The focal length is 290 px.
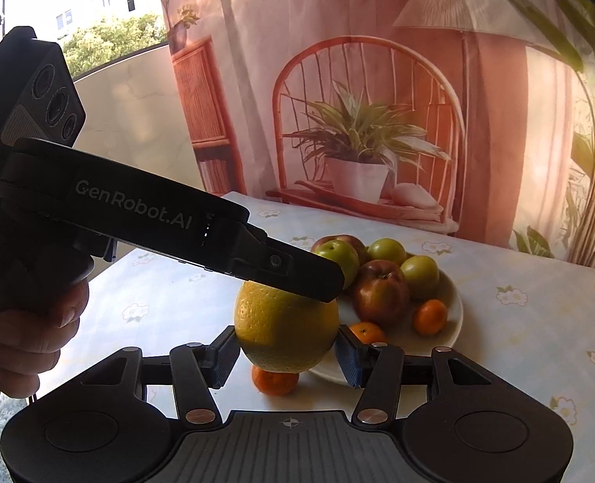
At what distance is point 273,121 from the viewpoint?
0.622m

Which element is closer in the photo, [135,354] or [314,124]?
[135,354]

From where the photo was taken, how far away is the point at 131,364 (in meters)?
0.069

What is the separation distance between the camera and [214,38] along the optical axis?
55.6 cm

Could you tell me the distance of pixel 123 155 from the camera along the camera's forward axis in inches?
35.02

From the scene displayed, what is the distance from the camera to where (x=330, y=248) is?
26.3 centimetres

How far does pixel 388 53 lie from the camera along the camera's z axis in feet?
1.326

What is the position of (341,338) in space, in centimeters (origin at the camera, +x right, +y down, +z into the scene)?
(1.8, 3.9, 11.3)

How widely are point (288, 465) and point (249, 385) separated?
0.221 m

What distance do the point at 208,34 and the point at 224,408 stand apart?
75.1 cm

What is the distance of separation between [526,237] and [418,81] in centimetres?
34.3

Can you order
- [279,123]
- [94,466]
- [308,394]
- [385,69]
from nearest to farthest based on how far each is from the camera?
[94,466] < [308,394] < [385,69] < [279,123]

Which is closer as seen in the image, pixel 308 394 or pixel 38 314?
pixel 38 314

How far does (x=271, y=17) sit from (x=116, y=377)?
64.5cm

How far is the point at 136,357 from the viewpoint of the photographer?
0.074 metres

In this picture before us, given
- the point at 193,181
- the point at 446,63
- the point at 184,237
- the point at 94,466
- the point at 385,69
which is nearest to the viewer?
the point at 94,466

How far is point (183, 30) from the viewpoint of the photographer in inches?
22.90

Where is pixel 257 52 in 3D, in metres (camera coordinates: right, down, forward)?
(-0.081, -0.412, 0.534)

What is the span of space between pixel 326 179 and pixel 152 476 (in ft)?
2.053

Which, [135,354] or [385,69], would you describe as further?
[385,69]

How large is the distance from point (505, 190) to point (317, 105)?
0.391 metres

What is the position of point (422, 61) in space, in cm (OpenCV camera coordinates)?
(20.5, -29.9, 38.1)

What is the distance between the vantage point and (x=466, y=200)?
1.534 ft
